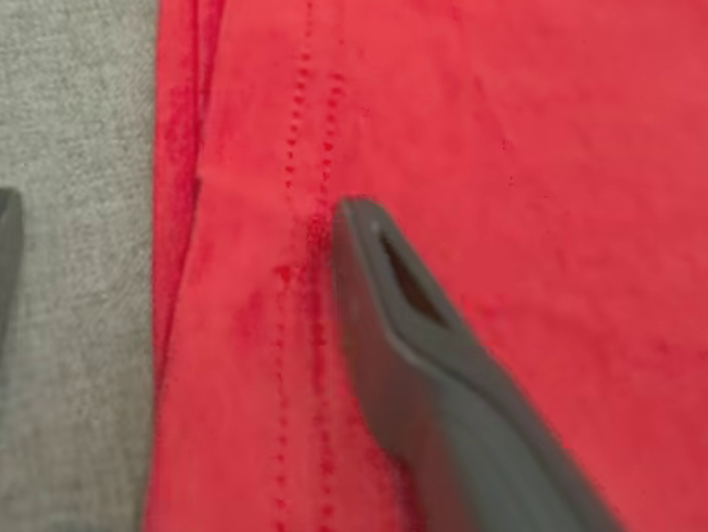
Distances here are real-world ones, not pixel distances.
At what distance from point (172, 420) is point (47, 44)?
51 mm

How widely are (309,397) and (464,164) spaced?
0.131 feet

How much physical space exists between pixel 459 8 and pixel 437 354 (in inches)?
2.46

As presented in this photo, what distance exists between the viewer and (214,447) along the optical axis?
0.284 ft

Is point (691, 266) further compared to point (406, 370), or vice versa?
point (691, 266)

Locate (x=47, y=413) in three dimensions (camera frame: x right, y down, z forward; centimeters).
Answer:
(-3.3, 1.6, 8.2)

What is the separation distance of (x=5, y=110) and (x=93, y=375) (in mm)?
35

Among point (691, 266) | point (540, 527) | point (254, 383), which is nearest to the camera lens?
point (540, 527)

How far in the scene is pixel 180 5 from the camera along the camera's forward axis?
0.107 m

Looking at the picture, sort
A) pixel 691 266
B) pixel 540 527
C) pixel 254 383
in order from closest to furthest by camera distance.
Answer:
pixel 540 527, pixel 254 383, pixel 691 266

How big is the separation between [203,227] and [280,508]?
1.31 inches

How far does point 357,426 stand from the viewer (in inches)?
3.63

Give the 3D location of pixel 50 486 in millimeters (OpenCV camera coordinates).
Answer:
(-31, 23, 80)

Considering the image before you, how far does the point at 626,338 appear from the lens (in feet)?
0.355

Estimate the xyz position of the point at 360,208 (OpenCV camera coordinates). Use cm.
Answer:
(0.1, -0.7, 9.6)

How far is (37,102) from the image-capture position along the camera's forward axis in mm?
92

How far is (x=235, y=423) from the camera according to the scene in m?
0.088

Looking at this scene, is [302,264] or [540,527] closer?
[540,527]

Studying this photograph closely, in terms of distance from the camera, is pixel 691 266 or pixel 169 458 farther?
pixel 691 266

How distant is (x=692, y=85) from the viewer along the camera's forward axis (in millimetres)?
129

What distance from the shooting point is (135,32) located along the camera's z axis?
102 mm

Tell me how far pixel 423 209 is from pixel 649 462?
3.8cm

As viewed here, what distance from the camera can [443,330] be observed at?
0.281 ft
